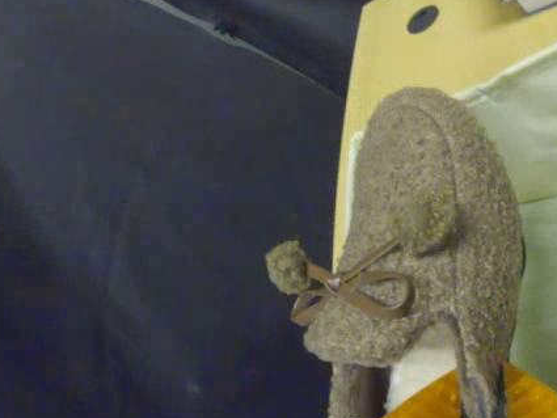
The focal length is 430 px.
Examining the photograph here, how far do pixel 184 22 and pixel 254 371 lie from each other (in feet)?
2.87

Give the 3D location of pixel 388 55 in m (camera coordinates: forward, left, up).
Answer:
(0.619, -0.153, 0.275)

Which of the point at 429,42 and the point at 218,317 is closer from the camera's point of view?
the point at 429,42

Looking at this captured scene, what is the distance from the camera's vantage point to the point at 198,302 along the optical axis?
89.6 cm

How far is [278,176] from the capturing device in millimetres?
976

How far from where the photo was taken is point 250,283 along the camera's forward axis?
940mm

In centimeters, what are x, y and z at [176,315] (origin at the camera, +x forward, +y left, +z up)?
(87.8, 23.5, -24.3)

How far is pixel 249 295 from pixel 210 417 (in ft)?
1.13

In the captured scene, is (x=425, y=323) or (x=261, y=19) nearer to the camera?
(x=425, y=323)

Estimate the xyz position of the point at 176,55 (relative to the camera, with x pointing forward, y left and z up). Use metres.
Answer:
(0.862, 0.252, 0.356)

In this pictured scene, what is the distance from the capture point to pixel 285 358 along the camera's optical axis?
3.131 ft

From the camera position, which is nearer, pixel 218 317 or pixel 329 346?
pixel 329 346

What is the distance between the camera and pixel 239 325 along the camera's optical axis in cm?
92.6

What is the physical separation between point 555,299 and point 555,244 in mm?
53

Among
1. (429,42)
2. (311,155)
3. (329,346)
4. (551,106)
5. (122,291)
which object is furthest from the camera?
(311,155)

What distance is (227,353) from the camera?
91.2 centimetres

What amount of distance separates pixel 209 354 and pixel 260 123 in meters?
0.58

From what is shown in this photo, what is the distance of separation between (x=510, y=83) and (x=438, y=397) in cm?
17.3

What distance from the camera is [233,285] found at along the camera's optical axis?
928 millimetres

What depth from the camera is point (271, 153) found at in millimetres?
968

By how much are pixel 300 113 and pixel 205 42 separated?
0.30 m

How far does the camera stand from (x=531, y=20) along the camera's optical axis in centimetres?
38.6

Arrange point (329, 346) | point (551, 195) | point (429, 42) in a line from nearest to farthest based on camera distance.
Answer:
point (329, 346) < point (551, 195) < point (429, 42)
